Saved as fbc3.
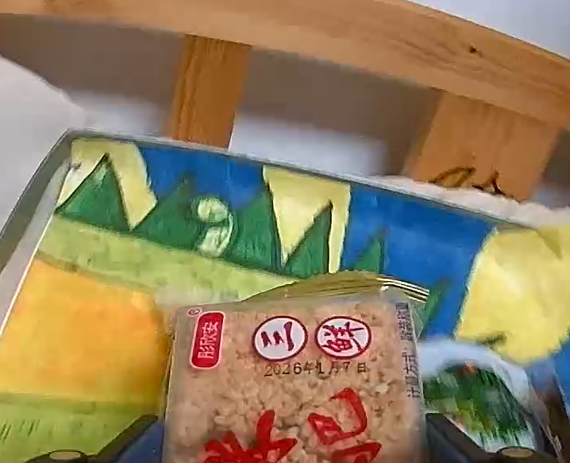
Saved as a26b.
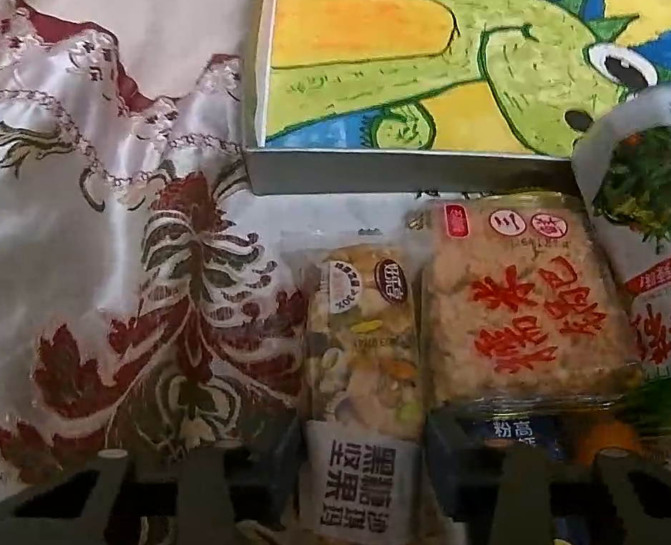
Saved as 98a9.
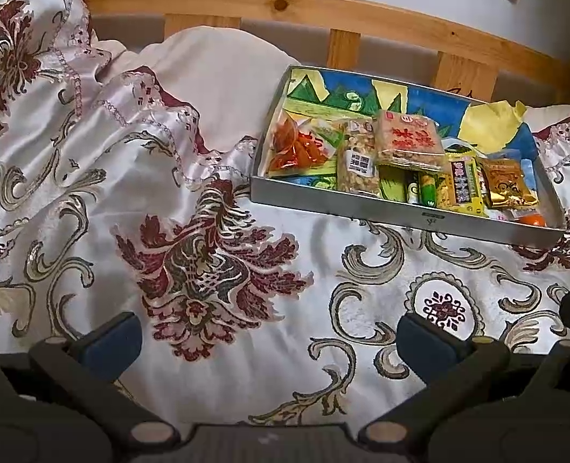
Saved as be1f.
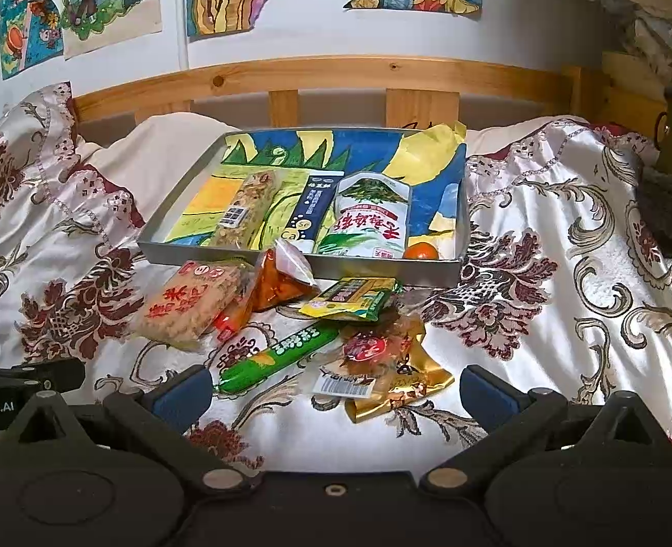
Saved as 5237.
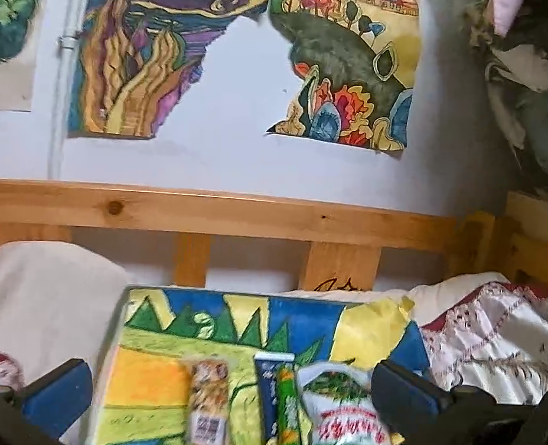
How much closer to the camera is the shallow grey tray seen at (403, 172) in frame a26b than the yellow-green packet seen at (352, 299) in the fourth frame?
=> 4.6 centimeters
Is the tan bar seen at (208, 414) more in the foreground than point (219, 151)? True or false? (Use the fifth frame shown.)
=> True
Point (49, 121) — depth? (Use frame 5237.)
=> 53.9 centimeters
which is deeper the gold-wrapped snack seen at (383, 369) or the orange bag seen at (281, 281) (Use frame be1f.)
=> The orange bag
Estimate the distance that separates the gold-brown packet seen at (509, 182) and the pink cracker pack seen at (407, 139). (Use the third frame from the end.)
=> 13.3 centimeters
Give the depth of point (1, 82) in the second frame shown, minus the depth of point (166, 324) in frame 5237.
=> -28.1 centimeters
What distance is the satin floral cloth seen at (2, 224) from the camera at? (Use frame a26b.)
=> 17.2 centimeters
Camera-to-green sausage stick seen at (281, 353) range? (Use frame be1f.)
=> 27.1 centimeters
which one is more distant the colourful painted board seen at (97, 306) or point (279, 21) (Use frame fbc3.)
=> Point (279, 21)
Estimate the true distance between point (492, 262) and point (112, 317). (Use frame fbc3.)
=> 23.5 centimeters
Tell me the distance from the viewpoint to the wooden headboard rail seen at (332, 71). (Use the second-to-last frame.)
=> 53.9 centimeters
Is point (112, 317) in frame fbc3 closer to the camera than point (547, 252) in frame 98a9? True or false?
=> True
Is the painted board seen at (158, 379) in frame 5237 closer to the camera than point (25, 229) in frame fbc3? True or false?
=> False
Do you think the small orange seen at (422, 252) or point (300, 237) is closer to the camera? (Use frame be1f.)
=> The small orange seen at (422, 252)
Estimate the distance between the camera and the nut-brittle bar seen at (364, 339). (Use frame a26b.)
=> 16.8 centimeters
